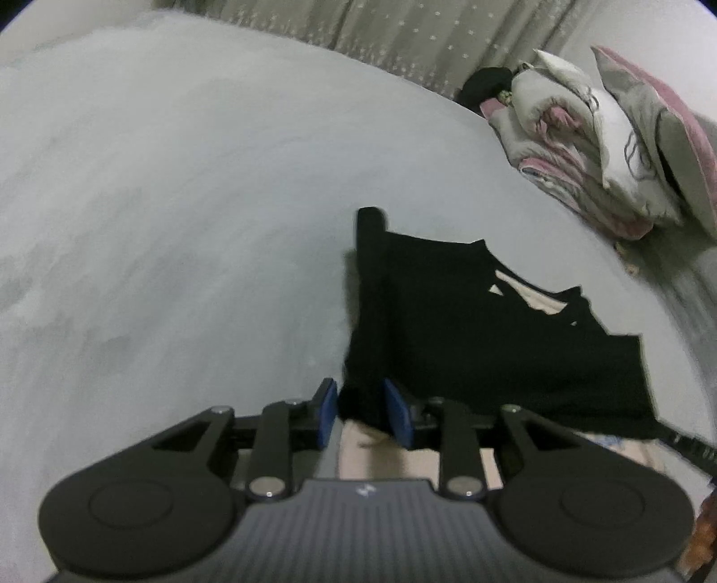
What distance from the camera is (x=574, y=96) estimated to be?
0.630 metres

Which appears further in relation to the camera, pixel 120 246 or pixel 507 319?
pixel 507 319

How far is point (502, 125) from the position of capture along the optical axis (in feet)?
2.977

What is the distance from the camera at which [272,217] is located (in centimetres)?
23.1

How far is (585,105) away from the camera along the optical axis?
0.624 m

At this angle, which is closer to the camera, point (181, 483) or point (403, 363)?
point (181, 483)

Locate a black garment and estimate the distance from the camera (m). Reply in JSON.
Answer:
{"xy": [471, 337], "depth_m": 0.214}

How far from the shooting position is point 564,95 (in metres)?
0.622

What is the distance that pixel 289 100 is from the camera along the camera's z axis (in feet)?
1.349

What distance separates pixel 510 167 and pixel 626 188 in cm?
30.9

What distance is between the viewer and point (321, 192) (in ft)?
0.912

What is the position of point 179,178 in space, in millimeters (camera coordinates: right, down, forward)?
(-146, -103, 217)

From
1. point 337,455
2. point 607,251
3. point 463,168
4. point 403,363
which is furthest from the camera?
point 607,251

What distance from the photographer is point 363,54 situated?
1717 mm

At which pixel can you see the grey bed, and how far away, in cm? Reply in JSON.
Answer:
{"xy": [157, 224], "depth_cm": 18.2}

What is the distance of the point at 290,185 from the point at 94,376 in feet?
0.696

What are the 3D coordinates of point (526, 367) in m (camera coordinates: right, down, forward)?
(0.106, 0.038, 0.202)

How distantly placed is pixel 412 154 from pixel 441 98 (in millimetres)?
805

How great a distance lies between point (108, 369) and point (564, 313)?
381 mm
